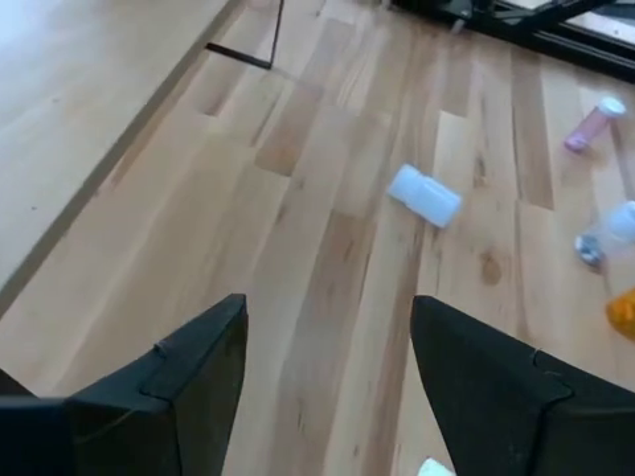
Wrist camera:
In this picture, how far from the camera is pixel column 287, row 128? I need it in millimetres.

I'd say 433mm.

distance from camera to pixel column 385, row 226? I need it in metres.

0.39m.

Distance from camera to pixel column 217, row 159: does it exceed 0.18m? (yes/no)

Yes

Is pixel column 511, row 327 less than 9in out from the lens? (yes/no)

No

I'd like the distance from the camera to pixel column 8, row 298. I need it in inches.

Estimated at 6in.

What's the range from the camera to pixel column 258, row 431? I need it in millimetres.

Looks like 277mm.

